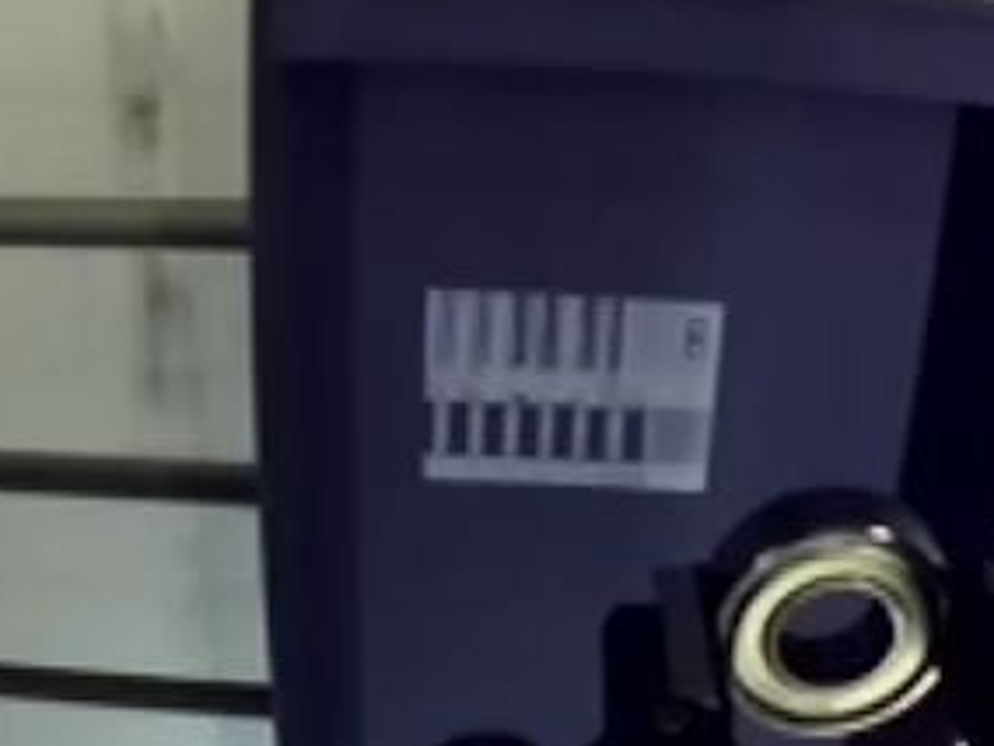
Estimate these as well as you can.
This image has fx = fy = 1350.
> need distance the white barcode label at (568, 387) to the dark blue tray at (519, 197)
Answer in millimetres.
35
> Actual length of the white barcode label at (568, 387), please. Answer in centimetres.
5.1
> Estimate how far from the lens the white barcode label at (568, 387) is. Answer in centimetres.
23.2
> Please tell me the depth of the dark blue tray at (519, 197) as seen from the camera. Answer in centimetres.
21.6
